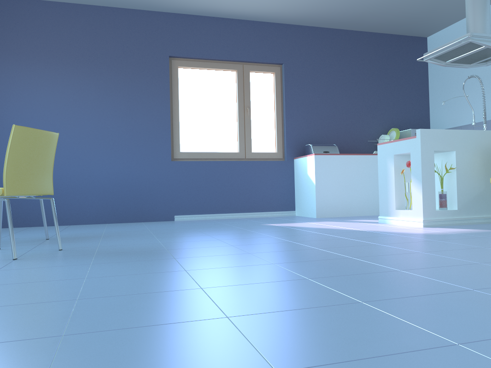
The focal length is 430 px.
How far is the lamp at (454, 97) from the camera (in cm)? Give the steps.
Endpoints: (441, 103), (465, 95)
True span ≈ 31.4 cm
Span in pixels = √((465 − 441)² + (103 − 95)²) = 25 px
Distance = focal length × true span / span in pixels = 430 × 31.4 / 25 = 540.1 cm
